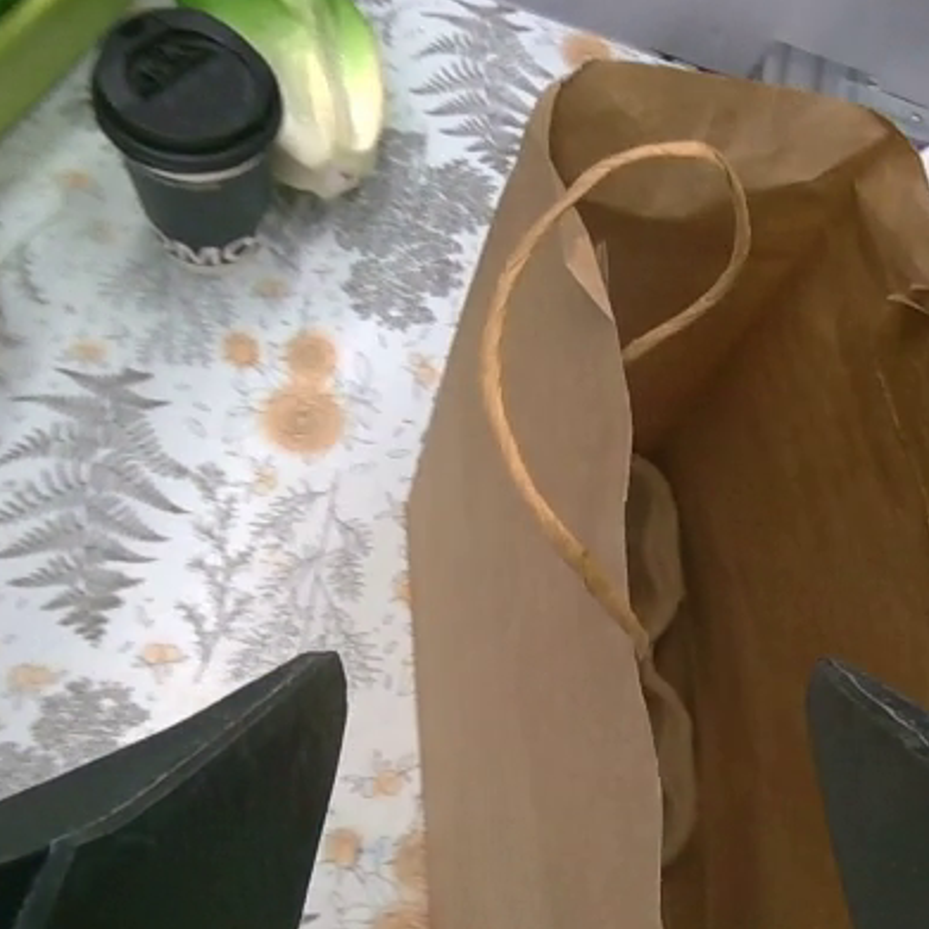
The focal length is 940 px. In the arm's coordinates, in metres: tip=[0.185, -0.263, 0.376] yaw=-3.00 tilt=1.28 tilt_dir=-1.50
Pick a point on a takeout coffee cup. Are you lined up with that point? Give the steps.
Takeout coffee cup: pixel (186, 96)
Spot straight below the gripper: (410, 862)
Gap right in the image ≈ -0.143 m
Gap up in the image ≈ 0.337 m
Image right, in the arm's axes = (cos(yaw), sin(yaw)) = (cos(-3.00), sin(-3.00)) = (-0.990, -0.141)
Image up, in the arm's axes = (-sin(yaw), cos(yaw)) = (0.141, -0.990)
Move = gap right × image right + gap up × image up = -0.143 × (-0.990, -0.141) + 0.337 × (0.141, -0.990) = (0.189, -0.313) m
Goal = tip + move = (0.185, -0.263) + (0.189, -0.313) = (0.374, -0.576) m
Length of the move = √(0.189² + (-0.313)²) = 0.366 m
Lined up (within 0.02 m)? 0.366 ≥ 0.02, so no
